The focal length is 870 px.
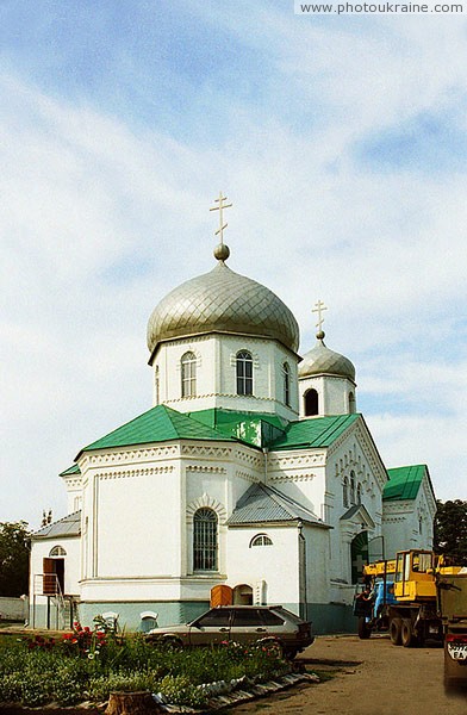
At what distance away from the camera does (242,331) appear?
32812 millimetres

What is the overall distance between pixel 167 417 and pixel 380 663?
46.2ft

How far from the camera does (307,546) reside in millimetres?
27719

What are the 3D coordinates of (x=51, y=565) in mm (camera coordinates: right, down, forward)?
(-6734, 7705, 32250)

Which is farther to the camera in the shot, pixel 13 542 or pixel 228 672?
pixel 13 542

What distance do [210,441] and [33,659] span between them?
55.5ft

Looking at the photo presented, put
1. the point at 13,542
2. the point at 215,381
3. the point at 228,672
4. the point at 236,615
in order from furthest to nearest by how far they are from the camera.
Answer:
the point at 13,542
the point at 215,381
the point at 236,615
the point at 228,672

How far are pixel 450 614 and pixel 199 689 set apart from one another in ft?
13.4

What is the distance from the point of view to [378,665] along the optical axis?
16.5 metres

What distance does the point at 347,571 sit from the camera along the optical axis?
30734 millimetres

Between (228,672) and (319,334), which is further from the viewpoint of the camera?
(319,334)

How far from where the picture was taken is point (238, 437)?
3098 centimetres

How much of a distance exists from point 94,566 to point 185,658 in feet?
53.0

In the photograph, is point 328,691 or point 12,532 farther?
point 12,532

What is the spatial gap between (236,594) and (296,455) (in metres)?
5.75

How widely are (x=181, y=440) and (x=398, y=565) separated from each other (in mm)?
8379

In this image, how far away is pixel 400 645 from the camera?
21.8m

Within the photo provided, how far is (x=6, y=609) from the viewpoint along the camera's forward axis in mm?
40281

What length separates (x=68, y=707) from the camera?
1047cm

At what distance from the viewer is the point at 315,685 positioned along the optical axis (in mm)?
13305

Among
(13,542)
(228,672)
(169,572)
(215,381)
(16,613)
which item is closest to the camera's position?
(228,672)

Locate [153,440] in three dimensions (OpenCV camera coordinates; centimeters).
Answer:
(-262, 269, 2831)

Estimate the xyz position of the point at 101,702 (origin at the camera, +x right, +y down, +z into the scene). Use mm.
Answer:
(-1579, 4137, 10438)
